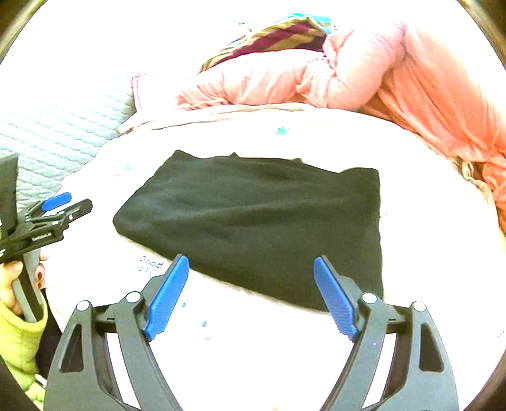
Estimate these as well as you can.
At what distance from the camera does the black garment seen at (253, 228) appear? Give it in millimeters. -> 249
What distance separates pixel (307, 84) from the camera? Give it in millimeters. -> 431
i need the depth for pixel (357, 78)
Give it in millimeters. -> 342
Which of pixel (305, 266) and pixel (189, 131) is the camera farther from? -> pixel (189, 131)
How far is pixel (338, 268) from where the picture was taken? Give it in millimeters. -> 197
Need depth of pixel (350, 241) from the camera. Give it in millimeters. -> 220
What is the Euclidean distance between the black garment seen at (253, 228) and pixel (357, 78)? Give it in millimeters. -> 438
